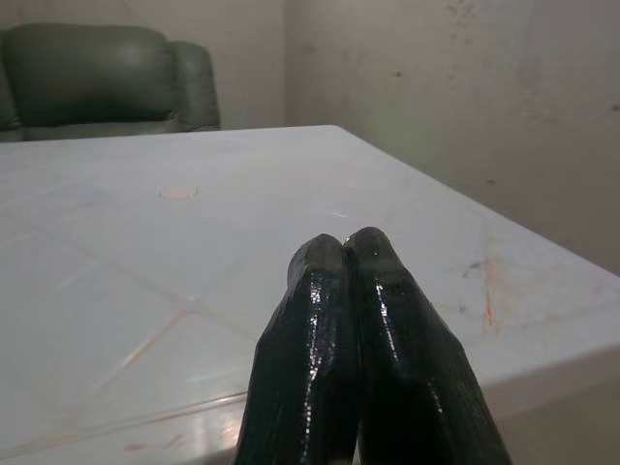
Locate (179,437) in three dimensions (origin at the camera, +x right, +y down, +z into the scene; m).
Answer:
(-0.069, 0.113, 0.214)

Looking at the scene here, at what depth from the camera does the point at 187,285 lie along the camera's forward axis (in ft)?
1.129

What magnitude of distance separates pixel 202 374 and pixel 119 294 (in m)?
0.123

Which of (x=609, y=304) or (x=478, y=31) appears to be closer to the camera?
(x=609, y=304)

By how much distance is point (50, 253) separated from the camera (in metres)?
0.388

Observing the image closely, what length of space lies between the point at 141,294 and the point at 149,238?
10.5 centimetres

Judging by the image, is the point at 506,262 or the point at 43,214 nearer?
the point at 506,262

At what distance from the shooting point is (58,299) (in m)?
0.319

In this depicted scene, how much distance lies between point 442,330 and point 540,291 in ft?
1.126

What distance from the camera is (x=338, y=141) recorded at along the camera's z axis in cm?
84.5

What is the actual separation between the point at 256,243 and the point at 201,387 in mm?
192

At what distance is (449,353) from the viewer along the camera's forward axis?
0.064 meters

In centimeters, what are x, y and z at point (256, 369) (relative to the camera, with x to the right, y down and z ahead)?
(-0.8, 2.3, 6.5)

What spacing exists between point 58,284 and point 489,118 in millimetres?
815

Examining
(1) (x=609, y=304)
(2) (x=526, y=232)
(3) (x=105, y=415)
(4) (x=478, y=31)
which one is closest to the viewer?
(3) (x=105, y=415)

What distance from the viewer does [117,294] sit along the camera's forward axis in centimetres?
32.8

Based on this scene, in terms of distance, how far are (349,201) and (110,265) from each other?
30.2 cm

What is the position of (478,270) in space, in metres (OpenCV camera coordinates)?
(0.165, 0.040, 0.378)

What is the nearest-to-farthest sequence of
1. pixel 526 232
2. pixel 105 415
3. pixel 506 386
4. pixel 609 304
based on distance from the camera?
1. pixel 105 415
2. pixel 506 386
3. pixel 609 304
4. pixel 526 232

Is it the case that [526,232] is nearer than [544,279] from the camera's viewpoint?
No

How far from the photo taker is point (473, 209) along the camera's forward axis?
51.8 cm

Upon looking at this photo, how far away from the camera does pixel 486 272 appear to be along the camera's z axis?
14.84 inches

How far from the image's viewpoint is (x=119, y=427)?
0.713ft
